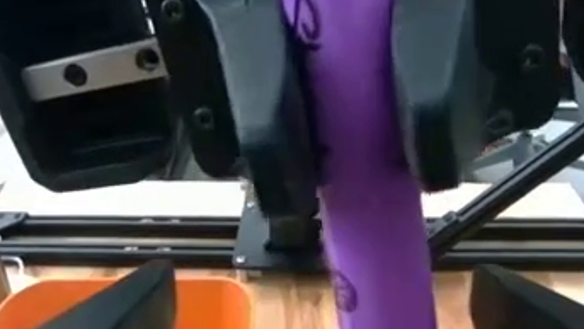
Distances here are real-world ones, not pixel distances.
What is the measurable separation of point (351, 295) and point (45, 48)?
108 mm

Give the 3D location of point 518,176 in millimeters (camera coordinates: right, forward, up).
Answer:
(219, 537, -12)

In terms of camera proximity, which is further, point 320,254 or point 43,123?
point 320,254

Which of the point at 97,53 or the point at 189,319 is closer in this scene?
the point at 97,53

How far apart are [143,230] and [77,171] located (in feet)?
1.650

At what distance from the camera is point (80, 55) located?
143 mm

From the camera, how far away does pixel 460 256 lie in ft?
1.913

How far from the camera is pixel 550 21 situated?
11.6 cm

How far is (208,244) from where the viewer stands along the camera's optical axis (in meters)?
0.612

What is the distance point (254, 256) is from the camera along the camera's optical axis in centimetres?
57.9

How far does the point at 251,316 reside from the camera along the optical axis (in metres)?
0.443

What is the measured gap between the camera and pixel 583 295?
54.8cm

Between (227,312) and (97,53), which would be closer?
(97,53)

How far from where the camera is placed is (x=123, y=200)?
0.705 meters

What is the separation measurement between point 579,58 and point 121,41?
119mm

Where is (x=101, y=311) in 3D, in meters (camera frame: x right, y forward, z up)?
(-0.028, 0.078, -0.021)

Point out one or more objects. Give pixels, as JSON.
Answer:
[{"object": "purple cylindrical plastic marker", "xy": [358, 176]}]

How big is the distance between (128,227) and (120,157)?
0.508 m
